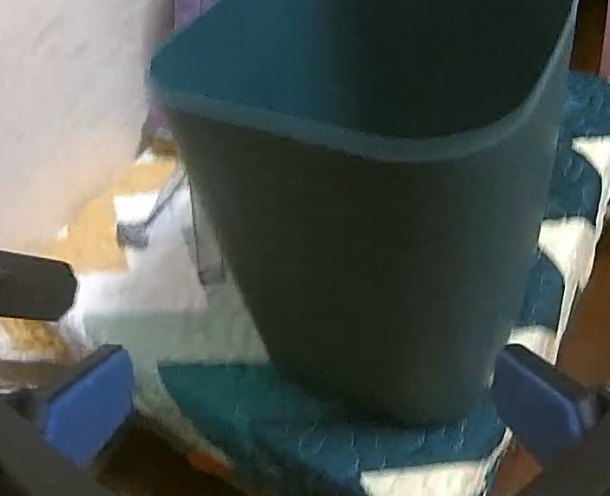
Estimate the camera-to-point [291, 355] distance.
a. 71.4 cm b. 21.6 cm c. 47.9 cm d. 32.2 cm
c
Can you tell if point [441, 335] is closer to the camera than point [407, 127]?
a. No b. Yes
b
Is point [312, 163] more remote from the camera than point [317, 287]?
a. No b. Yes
a
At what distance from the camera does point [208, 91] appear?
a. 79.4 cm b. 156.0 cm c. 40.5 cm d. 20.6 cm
c
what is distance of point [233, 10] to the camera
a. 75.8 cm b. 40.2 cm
b
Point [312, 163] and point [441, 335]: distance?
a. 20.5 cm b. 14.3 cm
b
